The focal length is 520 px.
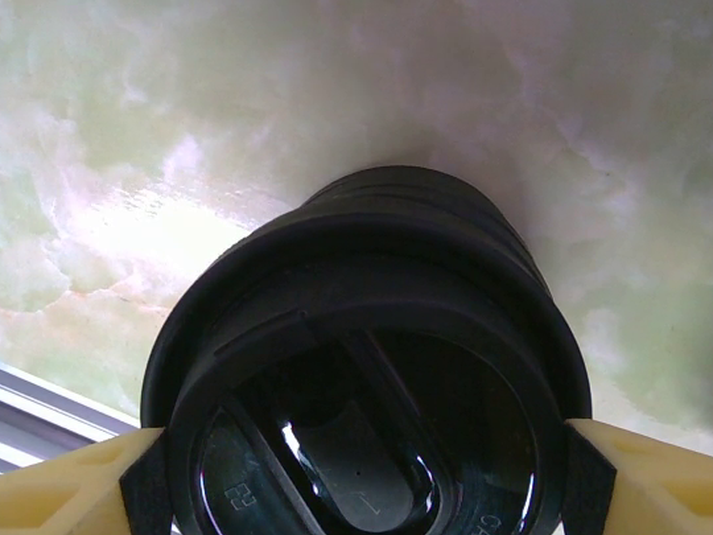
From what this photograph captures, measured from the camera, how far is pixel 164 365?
102 millimetres

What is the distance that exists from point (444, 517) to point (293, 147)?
119 millimetres

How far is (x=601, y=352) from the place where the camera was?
0.598 ft

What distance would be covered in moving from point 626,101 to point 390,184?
78 millimetres

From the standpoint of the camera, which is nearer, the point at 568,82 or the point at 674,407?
the point at 568,82

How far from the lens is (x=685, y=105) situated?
15.2cm

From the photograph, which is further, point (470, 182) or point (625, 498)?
point (470, 182)

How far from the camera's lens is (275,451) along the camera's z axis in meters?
0.096

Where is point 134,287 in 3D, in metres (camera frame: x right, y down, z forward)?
(-0.084, 0.007, 0.194)

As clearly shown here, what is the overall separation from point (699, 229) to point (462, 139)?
8.2cm

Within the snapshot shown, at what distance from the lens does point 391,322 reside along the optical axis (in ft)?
0.278

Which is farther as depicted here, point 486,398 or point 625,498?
point 486,398

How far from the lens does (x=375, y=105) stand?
16.2cm

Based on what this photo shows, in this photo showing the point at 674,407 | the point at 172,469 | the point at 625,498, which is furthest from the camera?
the point at 674,407

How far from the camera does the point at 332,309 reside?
0.276 feet

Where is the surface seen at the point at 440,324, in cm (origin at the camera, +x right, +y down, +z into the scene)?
(1.4, 0.9, 8.5)

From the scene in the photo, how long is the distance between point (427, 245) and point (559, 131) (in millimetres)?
88

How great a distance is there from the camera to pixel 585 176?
0.534 feet

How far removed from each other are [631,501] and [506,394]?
0.088 ft

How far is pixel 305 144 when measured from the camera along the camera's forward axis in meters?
0.169

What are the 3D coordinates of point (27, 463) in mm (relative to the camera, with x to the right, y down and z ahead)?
(-146, 86, 228)

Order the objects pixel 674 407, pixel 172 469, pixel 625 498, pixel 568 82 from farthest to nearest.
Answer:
pixel 674 407, pixel 568 82, pixel 172 469, pixel 625 498

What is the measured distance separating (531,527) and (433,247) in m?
0.055
